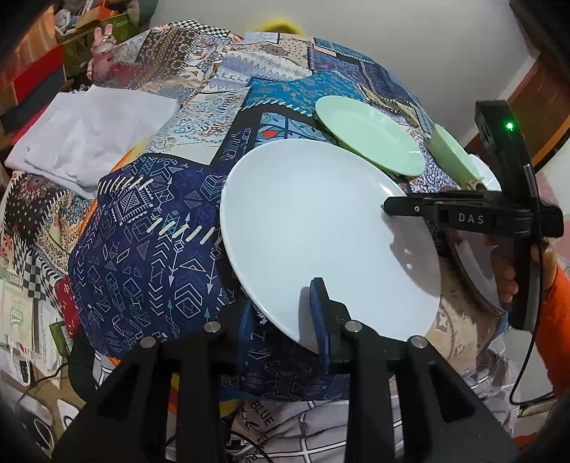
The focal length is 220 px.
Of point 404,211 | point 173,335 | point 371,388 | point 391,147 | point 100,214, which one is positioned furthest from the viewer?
point 391,147

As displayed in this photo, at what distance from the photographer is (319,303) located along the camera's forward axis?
9.6cm

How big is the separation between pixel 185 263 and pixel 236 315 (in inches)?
2.30

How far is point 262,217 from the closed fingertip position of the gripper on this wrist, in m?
0.05

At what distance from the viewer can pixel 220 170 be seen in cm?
17.1

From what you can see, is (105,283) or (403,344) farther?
(105,283)

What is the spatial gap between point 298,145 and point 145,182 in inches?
5.21

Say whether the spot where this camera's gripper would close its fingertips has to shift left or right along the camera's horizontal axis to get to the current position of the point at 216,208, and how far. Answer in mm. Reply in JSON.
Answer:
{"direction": "left", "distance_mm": 48}

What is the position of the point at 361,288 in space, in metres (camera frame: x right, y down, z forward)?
(0.053, 0.041, 0.142)

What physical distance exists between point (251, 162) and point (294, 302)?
0.10 meters

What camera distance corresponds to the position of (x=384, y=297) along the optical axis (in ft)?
0.47

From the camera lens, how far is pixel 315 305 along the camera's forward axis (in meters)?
0.10

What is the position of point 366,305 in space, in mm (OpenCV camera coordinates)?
(54, 51, 134)

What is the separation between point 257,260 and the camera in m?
0.12

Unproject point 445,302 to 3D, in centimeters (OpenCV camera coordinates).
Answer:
(14.8, 6.8, 15.6)

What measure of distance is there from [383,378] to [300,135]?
228 millimetres

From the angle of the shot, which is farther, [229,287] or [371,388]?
[229,287]

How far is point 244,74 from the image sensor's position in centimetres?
40.7

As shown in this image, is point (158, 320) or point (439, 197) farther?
point (439, 197)

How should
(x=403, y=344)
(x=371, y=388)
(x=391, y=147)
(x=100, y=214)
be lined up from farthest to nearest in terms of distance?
(x=391, y=147) > (x=100, y=214) > (x=403, y=344) > (x=371, y=388)

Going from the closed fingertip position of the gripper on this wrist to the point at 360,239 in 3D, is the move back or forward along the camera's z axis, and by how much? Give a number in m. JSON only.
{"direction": "forward", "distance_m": 0.037}

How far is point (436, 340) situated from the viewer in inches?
5.30

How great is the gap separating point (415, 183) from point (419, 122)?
0.43 meters

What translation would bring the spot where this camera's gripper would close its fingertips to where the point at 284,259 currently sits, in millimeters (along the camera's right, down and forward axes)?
(0, -17, 2)

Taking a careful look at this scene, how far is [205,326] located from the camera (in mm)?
76

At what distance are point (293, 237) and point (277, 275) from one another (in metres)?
0.03

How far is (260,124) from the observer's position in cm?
21.1
